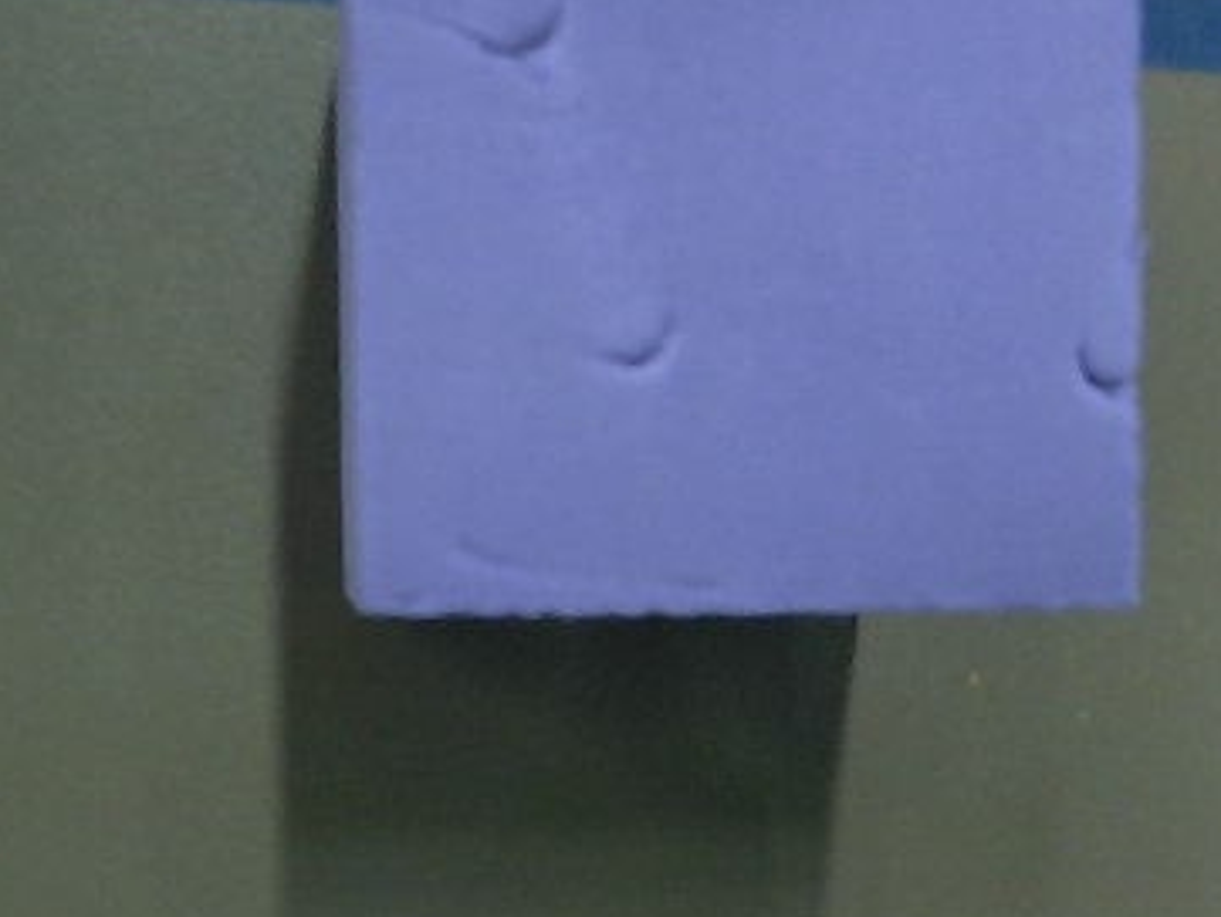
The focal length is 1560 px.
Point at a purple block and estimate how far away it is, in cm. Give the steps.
Position in the image: (742, 238)
Edge pixels: (343, 219), (1138, 219)
Span in the image = 1138 - 343 = 795 px
Actual span ≈ 7.1 cm
Distance = focal length · actual span / span in the image = 1560 · 7.1 / 795 = 13.9 cm
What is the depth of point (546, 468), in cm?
13.8
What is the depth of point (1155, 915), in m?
0.206
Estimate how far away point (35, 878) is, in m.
0.199
